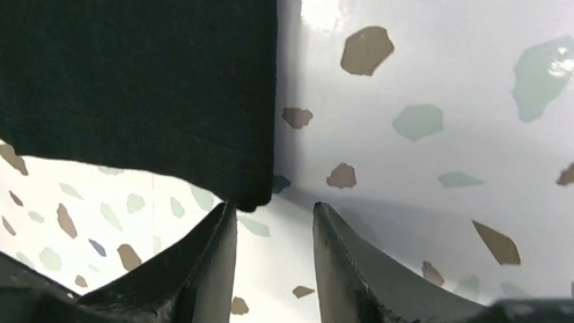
To bring the tool in line with the black cloth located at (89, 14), nudge it left.
Along the tool axis, the black cloth sits beyond the tool tip by 6 cm.
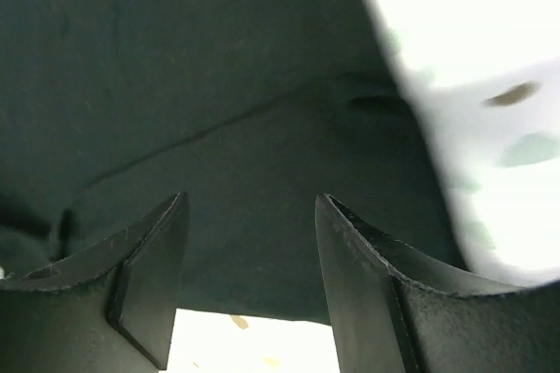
To bring the tool in line with the black cloth located at (127, 61), nudge it left.
Along the tool axis, the black cloth located at (127, 61) sits beyond the tool tip by 12 cm.
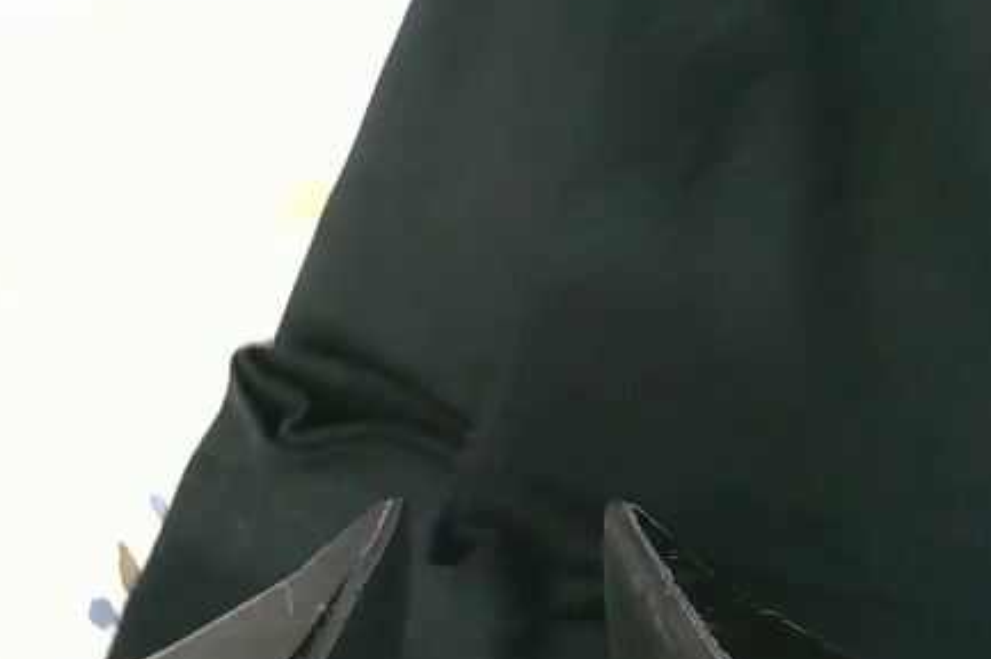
To bring the tool in line with the black cloth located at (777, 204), nudge it right.
Along the tool axis, the black cloth sits beyond the tool tip by 5 cm.
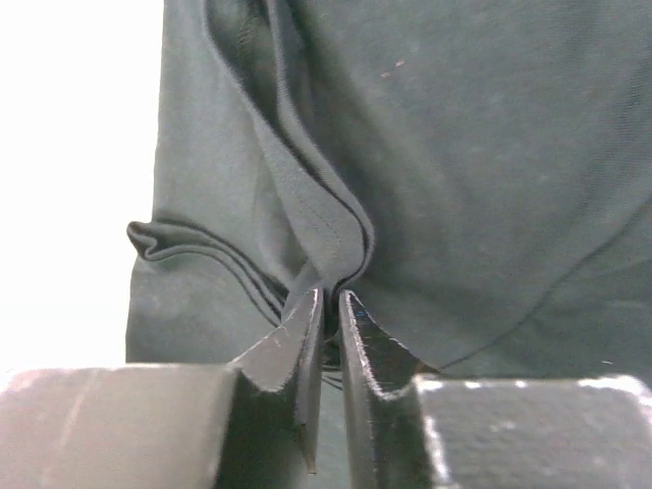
To bring the tool in line with the black cloth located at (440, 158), nudge it right.
Along the tool axis, the black cloth sits beyond the tool tip by 3 cm.
